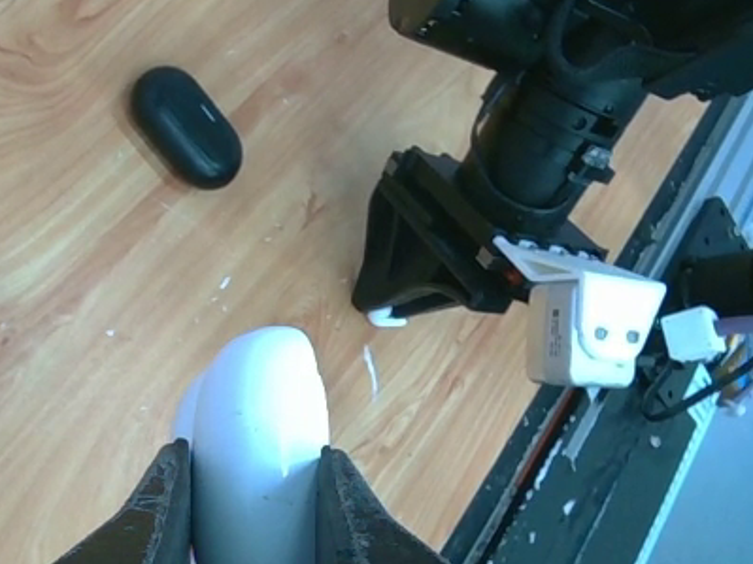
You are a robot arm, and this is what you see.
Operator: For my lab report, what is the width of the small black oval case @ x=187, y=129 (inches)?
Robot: 1.5 in.
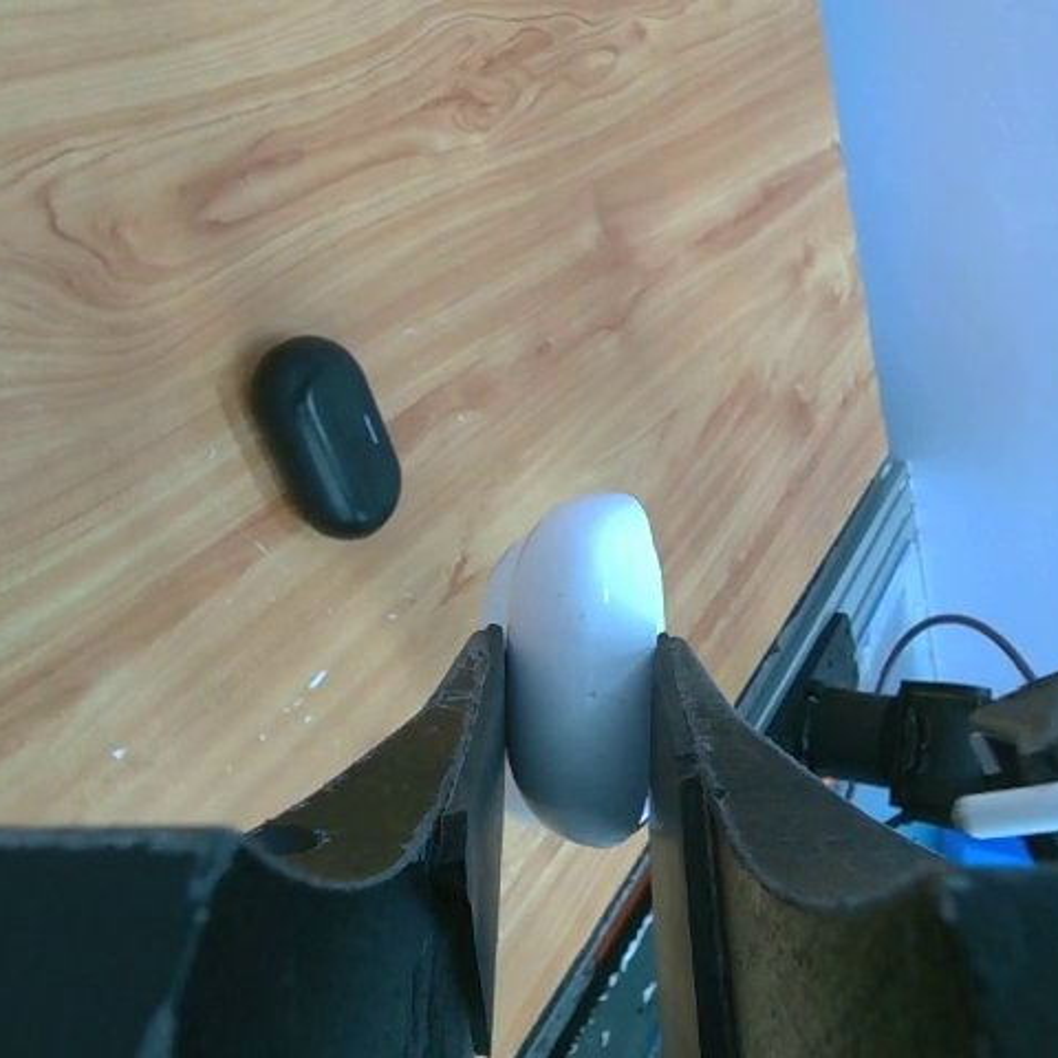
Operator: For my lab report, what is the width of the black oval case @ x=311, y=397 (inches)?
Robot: 1.4 in.
